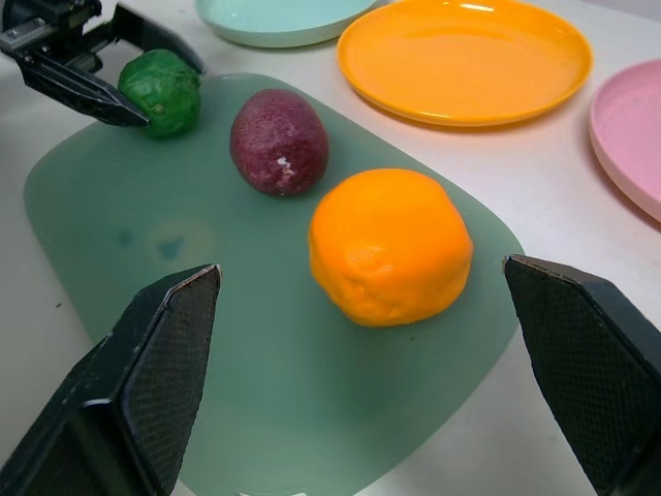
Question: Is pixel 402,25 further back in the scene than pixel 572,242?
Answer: yes

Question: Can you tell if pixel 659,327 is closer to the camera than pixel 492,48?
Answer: yes

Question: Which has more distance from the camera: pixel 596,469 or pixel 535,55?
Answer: pixel 535,55

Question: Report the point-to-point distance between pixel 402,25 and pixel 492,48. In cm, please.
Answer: 8.7

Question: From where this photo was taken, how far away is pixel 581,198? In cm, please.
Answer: 24.3

